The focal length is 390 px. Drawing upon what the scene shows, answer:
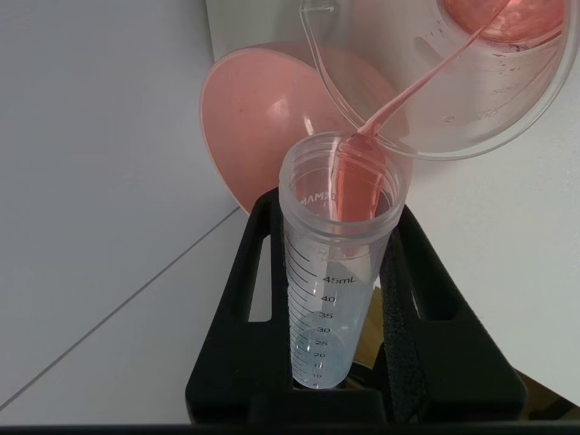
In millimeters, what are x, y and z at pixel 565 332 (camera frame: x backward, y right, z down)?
(-282, 203, 85)

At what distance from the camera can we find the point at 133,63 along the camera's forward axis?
27.9 cm

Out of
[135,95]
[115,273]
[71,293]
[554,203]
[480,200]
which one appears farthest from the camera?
[115,273]

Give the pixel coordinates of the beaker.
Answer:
(493, 103)

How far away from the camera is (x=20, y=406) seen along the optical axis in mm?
334

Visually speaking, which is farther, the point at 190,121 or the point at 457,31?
the point at 190,121

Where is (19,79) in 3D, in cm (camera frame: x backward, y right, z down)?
(-22.5, -15.6, -8.0)

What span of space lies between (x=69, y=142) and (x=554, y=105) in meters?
0.297

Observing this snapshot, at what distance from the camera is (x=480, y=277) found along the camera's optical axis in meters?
0.303

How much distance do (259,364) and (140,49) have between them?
274 millimetres

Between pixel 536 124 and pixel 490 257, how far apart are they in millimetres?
111

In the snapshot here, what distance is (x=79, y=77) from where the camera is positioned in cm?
25.2

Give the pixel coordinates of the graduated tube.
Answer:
(331, 290)

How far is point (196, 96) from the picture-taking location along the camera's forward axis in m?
0.343

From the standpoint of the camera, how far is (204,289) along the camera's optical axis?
49.3 cm

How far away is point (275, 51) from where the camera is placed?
0.189m

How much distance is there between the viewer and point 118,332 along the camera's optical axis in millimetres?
394

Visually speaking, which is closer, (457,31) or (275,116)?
(457,31)
